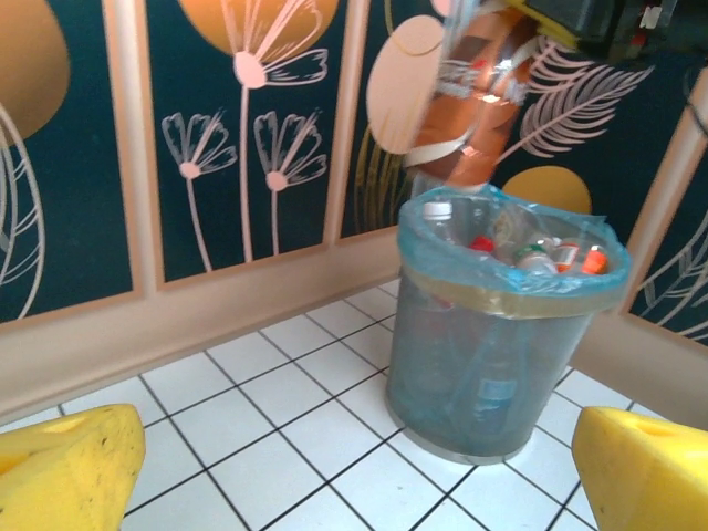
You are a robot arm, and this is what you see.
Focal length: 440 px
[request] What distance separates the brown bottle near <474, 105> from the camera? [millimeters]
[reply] 272 mm
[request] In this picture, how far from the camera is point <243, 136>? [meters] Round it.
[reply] 0.64 m
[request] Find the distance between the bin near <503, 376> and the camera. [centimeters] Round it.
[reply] 49 cm
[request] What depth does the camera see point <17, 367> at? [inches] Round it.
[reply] 21 in
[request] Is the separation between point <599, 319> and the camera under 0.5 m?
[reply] no
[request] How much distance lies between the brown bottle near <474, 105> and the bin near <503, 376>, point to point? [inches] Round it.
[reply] 13 in
